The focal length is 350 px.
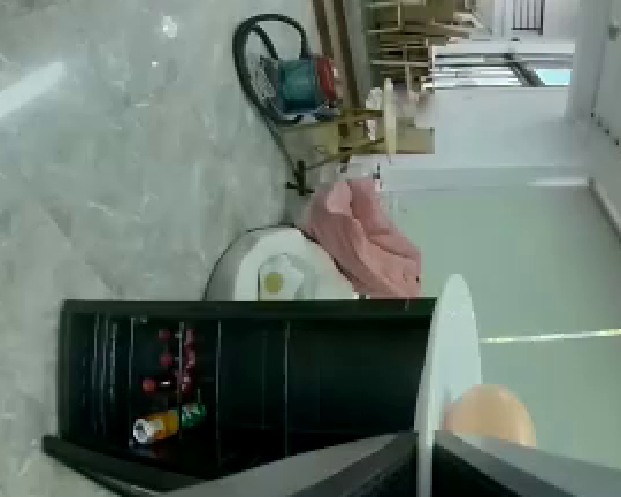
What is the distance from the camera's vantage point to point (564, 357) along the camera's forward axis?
5.162 ft

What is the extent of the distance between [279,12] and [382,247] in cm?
171.1

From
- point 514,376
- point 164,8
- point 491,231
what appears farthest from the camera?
point 491,231

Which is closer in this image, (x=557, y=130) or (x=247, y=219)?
(x=247, y=219)

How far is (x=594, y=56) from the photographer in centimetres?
248.6

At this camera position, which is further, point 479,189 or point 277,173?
point 479,189

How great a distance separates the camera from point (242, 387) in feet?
3.118

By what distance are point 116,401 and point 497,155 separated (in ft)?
10.955

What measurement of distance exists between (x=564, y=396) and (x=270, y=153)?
2.204 metres

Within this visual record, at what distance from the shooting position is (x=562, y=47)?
359.3 cm

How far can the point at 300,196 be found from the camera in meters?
2.483

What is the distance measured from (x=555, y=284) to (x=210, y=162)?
7.214 ft

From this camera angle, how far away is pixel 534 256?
2.161 meters

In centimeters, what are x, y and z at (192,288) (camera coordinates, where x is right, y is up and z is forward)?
(-48.5, -15.9, 145.8)

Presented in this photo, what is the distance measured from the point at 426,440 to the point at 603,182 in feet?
11.014

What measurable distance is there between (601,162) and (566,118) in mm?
947

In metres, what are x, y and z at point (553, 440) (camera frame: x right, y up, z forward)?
(1.163, -0.992, 1.304)

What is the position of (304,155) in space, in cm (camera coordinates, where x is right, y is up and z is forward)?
(-5.7, 68.2, 258.4)

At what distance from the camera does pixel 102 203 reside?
1083mm

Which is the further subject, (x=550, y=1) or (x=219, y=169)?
(x=550, y=1)

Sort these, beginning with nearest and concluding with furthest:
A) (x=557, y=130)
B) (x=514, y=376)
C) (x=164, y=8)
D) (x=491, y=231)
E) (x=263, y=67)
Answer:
(x=164, y=8)
(x=514, y=376)
(x=263, y=67)
(x=491, y=231)
(x=557, y=130)

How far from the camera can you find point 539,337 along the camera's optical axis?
173.1 cm

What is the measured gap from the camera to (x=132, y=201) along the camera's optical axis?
1195 mm
